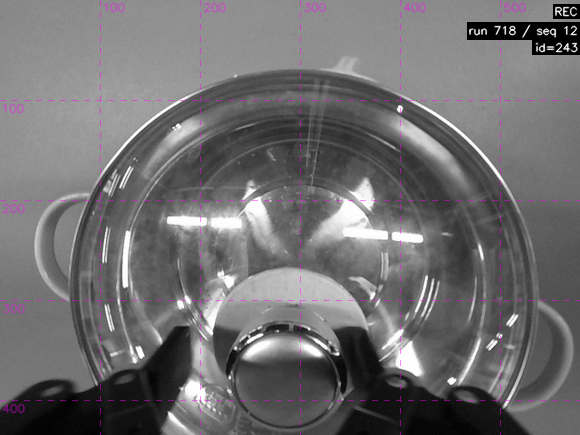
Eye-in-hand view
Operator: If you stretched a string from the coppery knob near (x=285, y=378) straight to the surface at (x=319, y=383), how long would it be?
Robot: The actual distance between the coppery knob near (x=285, y=378) and the surface at (x=319, y=383) is close to 1.2 centimetres.
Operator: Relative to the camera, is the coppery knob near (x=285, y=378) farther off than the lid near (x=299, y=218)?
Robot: no
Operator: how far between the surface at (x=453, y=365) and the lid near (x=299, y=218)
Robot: In the real scene, the surface at (x=453, y=365) and the lid near (x=299, y=218) are separated by 11.3 centimetres, point to point.
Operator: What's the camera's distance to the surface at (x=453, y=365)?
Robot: Seen from the camera, the surface at (x=453, y=365) lies at a depth of 18.4 centimetres.
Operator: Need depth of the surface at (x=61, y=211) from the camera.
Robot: Seen from the camera, the surface at (x=61, y=211) lies at a depth of 20.0 centimetres.
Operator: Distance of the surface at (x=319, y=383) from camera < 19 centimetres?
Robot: yes
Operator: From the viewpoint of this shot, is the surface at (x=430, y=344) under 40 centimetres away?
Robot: yes
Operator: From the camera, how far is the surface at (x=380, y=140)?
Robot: Seen from the camera, the surface at (x=380, y=140) lies at a depth of 17.4 centimetres.
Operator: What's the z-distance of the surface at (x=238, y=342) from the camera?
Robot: From where the picture was taken, the surface at (x=238, y=342) is about 12.8 centimetres away.
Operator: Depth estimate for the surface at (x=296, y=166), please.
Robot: The surface at (x=296, y=166) sits 18.6 centimetres from the camera.
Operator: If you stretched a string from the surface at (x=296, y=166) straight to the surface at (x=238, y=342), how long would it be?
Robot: The straight-line distance between the surface at (x=296, y=166) and the surface at (x=238, y=342) is 9.6 centimetres.
